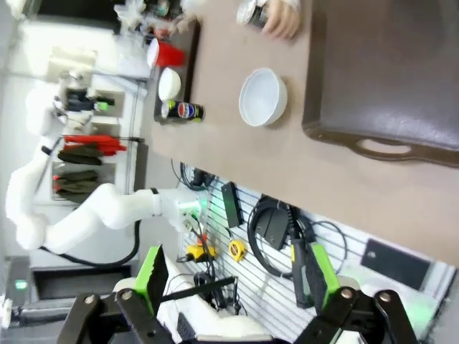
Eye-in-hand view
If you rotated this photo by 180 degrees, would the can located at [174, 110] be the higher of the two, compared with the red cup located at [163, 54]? yes
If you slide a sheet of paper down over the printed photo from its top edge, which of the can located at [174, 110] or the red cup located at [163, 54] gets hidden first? the red cup
